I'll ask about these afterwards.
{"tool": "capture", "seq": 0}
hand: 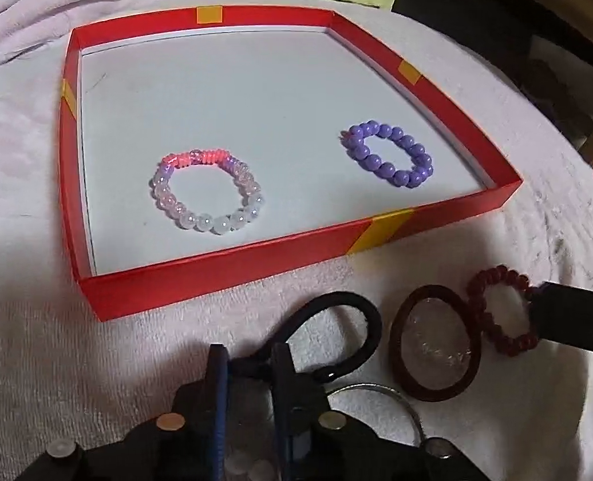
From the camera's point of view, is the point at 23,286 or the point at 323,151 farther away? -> The point at 323,151
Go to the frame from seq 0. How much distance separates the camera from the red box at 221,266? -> 12.3 cm
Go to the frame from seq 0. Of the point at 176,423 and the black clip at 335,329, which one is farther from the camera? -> The black clip at 335,329
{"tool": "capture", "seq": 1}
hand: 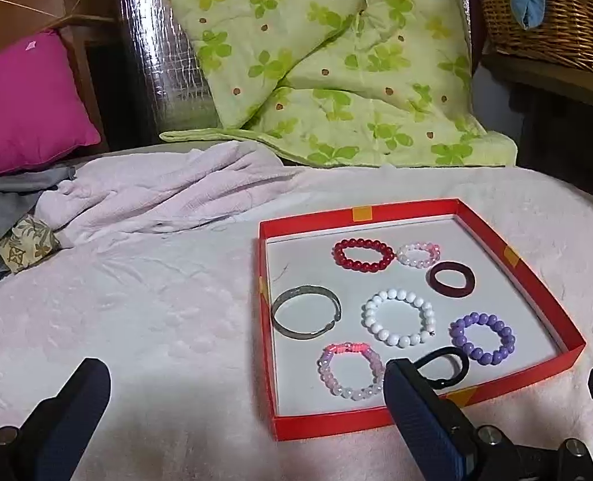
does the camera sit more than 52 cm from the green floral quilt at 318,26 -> Yep
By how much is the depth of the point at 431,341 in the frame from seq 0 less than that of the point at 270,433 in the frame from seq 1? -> 6.5 cm
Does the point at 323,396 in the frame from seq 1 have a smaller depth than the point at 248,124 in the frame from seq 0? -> Nope
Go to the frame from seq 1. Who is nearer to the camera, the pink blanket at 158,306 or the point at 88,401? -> The point at 88,401
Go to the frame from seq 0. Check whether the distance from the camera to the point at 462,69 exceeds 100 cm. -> Nope
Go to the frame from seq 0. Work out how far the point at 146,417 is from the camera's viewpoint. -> 10.4 cm
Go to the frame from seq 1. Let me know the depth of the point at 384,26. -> 79.2 cm
